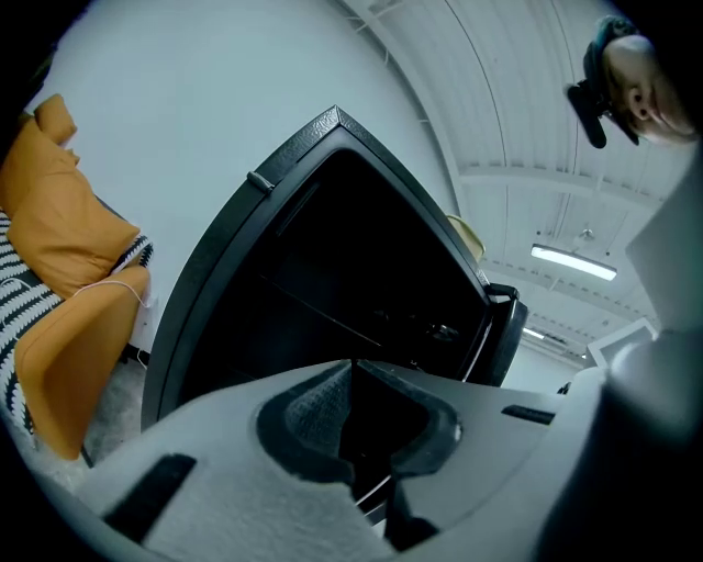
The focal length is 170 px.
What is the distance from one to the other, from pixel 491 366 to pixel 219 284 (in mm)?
334

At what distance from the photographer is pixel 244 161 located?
1.811 ft

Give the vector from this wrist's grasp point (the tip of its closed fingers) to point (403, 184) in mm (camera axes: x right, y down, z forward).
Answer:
(42, -145, 33)

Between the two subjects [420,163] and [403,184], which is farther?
[420,163]

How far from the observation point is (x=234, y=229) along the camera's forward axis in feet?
0.31

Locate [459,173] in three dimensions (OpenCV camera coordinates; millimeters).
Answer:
(1202, -1186, 1462)

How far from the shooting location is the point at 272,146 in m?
0.60

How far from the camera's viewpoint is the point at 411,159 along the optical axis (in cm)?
118.5

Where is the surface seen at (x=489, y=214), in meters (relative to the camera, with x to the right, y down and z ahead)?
(1.901, -0.908, 1.808)

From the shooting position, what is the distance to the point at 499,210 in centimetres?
163.7

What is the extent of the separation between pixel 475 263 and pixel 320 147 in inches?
9.12

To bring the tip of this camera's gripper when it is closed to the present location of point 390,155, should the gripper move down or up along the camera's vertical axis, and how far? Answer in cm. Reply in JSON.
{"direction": "up", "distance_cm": 17.3}

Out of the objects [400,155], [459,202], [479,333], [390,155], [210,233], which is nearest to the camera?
[210,233]

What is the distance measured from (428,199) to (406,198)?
0.03 metres

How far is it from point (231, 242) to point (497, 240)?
315.9cm

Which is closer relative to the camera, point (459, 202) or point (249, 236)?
point (249, 236)

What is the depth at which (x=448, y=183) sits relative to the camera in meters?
1.71

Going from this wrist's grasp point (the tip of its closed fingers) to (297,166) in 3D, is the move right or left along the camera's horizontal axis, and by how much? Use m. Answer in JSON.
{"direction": "left", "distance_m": 0.048}

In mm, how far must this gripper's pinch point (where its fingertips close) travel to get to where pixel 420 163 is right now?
1732

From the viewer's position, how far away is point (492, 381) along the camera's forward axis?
17.8 centimetres

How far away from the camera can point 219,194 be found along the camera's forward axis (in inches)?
21.08

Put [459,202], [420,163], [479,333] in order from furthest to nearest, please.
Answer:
[459,202] → [420,163] → [479,333]

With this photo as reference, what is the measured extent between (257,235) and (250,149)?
0.80 metres

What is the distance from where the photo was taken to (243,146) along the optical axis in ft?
1.73

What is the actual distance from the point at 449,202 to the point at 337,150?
7.567ft

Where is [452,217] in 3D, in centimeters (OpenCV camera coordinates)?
(14.9, -9.3, 21.5)

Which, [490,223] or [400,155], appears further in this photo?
[490,223]
